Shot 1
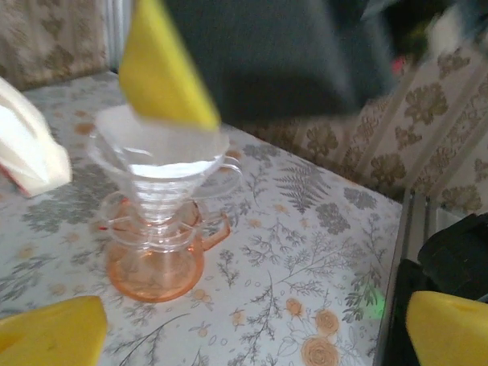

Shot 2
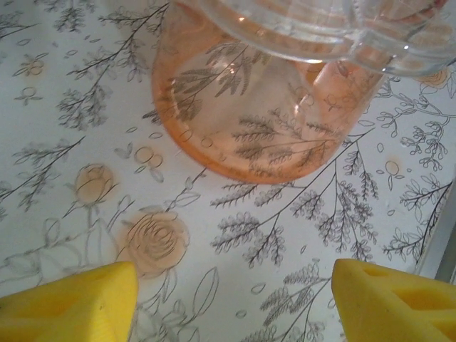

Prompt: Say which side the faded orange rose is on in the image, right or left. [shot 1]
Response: right

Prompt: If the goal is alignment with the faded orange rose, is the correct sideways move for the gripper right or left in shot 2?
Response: left

